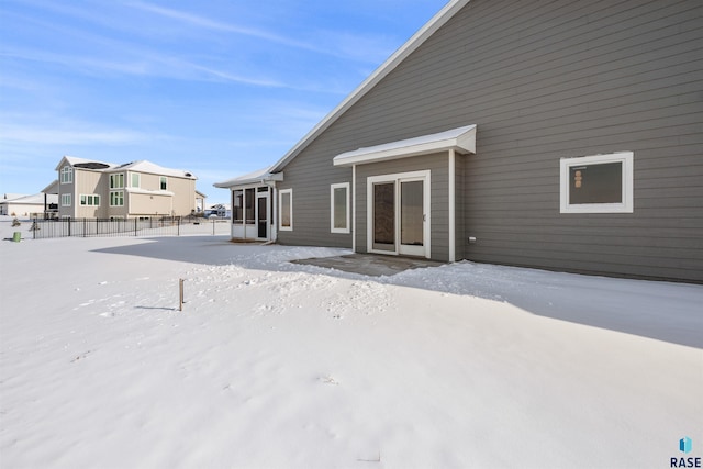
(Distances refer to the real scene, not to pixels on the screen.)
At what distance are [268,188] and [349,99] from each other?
5.42m

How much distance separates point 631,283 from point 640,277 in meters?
0.61

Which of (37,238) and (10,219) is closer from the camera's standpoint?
(37,238)

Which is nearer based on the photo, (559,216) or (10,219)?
(559,216)

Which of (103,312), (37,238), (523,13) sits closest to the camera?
(103,312)

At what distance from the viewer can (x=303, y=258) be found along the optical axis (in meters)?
8.71

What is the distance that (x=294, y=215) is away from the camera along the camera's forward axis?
42.1 ft

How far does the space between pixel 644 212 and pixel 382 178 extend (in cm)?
560

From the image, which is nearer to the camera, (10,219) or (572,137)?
(572,137)

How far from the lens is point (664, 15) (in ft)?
19.1

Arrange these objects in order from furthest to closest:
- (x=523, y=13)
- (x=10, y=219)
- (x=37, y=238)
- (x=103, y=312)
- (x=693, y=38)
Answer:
(x=10, y=219), (x=37, y=238), (x=523, y=13), (x=693, y=38), (x=103, y=312)

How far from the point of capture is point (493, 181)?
25.5 feet

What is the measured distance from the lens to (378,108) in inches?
405

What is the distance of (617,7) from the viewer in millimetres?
6285

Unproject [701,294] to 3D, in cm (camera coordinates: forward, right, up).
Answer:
(485, 523, -90)

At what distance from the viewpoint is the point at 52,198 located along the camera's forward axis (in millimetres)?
53500

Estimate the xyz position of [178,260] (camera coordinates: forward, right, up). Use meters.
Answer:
(8.69, -4.63, -0.71)

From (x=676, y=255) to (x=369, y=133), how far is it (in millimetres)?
7916

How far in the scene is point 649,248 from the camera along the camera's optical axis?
5961 mm

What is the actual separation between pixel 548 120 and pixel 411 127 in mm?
3531

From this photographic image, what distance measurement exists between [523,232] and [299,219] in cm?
795

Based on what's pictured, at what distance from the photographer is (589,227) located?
6574 mm

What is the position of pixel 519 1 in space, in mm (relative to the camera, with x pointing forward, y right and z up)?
(7504, 3876, 5388)
